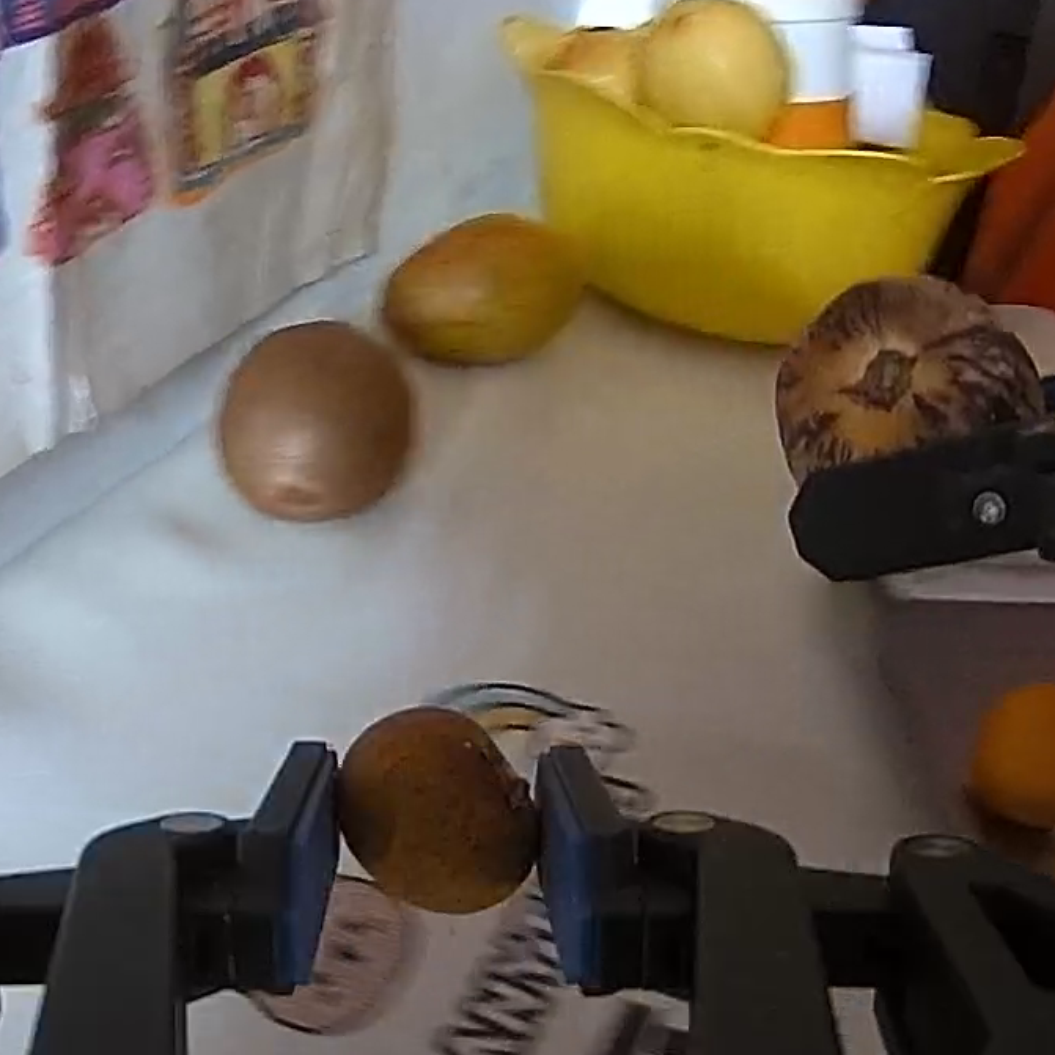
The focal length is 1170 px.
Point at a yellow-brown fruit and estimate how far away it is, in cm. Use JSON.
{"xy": [485, 286], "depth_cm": 40.2}
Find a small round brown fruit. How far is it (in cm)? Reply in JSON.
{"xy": [437, 813], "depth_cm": 14.0}
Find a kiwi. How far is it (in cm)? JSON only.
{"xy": [316, 420], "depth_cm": 30.9}
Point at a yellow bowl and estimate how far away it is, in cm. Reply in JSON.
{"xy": [741, 220], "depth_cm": 40.9}
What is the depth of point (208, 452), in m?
0.351
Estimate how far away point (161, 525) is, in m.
0.316
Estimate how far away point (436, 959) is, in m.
0.210
